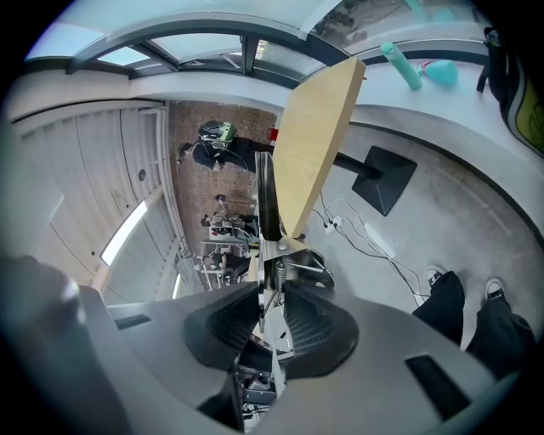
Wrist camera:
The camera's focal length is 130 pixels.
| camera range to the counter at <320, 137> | 0.34 m |
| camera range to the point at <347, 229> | 1.06 m |
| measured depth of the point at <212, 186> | 3.05 m |
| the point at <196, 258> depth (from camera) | 4.46 m |
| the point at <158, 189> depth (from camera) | 2.46 m |
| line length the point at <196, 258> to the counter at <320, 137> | 5.49 m |
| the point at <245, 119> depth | 2.26 m |
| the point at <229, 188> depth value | 3.16 m |
